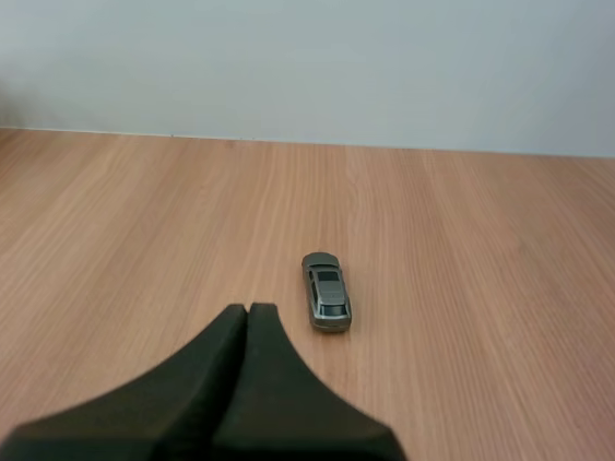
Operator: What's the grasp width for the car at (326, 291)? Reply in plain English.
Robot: Side to side, the width of the car at (326, 291) is about 25 mm.
